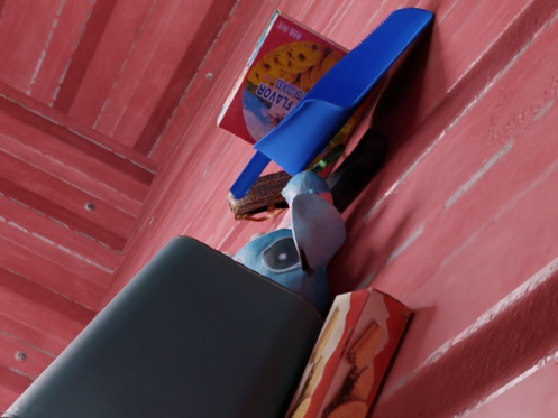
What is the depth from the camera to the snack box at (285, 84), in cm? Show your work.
Opposite edges: (311, 29), (247, 145)
True size across the line of sight ≈ 15.2 cm
Size in pixels = √((311 - 247)² + (145 - 29)²) = 132 px
Focal length ≈ 1030 px
Depth = focal length × true size / size in pixels = 1030 × 15.2 / 132 = 118.6 cm
